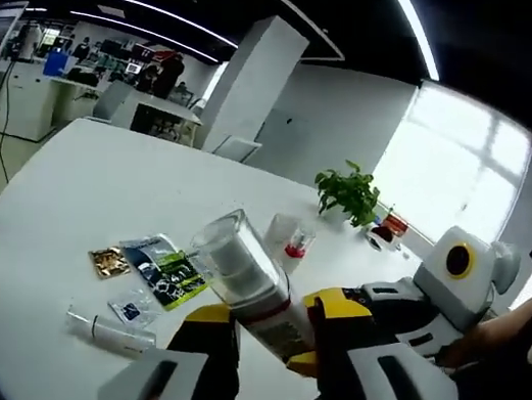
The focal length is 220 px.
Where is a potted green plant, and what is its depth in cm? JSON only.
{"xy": [350, 192], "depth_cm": 103.9}
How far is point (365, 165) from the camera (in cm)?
258.7
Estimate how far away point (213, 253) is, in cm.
8.0
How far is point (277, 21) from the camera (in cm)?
228.6
